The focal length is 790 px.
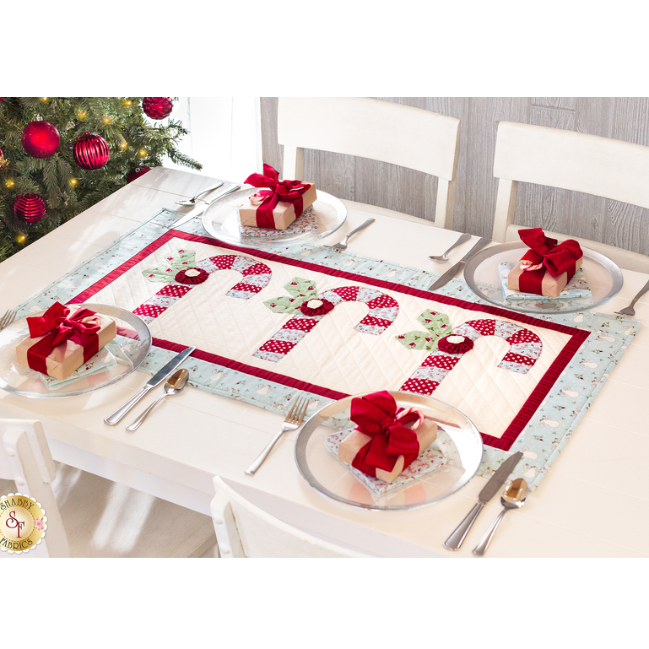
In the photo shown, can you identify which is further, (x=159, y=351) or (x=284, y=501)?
(x=159, y=351)

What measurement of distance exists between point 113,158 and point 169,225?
66cm

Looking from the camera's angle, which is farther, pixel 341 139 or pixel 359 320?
pixel 341 139

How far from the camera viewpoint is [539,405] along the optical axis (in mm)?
1247

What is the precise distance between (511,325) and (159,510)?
2.44ft

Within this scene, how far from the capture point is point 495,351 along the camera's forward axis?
53.9 inches

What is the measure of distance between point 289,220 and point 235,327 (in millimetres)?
364

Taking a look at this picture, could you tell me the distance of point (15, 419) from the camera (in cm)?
109

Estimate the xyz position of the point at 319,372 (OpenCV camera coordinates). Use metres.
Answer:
(-0.01, 0.08, 1.34)

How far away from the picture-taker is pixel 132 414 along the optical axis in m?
1.26

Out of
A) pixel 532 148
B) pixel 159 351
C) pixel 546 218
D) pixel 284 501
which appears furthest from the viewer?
pixel 546 218

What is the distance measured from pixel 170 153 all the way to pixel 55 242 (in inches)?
29.8

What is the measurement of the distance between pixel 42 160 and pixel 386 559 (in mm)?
1537

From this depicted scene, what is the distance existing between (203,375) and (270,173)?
2.04 feet

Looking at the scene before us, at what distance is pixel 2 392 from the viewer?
4.32 ft

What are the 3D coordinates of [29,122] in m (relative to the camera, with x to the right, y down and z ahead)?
(-0.76, -0.52, 2.04)

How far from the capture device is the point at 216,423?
4.05 ft

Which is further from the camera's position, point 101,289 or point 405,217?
point 405,217

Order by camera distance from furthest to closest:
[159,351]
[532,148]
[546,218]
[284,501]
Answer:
1. [546,218]
2. [532,148]
3. [159,351]
4. [284,501]

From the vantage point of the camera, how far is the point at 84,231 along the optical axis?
5.81 feet

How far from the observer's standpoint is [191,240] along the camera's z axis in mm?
1735

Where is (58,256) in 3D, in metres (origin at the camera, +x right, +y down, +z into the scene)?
(-0.57, -0.15, 1.69)

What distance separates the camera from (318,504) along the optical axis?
109 centimetres
